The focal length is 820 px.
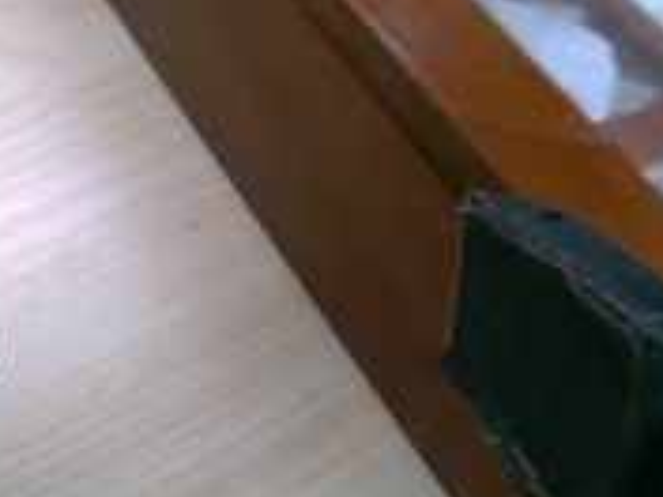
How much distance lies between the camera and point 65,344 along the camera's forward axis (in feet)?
0.494

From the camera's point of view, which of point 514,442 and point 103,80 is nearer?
point 514,442

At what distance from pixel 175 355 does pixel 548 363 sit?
89mm

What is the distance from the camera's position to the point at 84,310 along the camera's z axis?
0.155 meters

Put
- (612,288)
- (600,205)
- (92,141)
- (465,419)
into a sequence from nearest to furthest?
(612,288) < (600,205) < (465,419) < (92,141)

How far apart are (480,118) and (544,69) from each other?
0.70 inches

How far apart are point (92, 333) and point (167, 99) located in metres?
0.063

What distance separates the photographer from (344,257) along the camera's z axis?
16.3cm

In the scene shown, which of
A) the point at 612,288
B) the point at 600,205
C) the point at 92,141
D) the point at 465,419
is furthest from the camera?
the point at 92,141

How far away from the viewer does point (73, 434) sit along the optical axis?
0.143 m

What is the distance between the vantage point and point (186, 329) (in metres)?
0.161

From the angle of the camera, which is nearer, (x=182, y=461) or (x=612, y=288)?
(x=612, y=288)

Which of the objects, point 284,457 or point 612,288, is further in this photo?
point 284,457

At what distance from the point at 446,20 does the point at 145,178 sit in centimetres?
7.3

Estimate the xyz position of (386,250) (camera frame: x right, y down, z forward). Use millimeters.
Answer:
(9, 0, 154)

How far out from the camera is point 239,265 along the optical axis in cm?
17.3

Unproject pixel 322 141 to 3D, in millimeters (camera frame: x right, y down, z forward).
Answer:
(-2, -20, 155)

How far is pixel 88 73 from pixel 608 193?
0.115 meters

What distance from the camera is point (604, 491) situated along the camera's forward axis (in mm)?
78

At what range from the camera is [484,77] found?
13.7cm

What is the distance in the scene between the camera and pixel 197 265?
0.170 m

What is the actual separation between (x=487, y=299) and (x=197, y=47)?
10.6 cm

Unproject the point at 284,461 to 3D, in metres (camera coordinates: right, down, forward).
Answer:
(-0.009, 0.039, 0.156)
